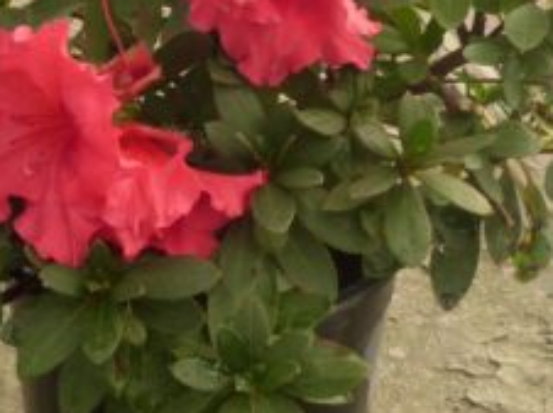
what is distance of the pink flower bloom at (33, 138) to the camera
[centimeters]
71

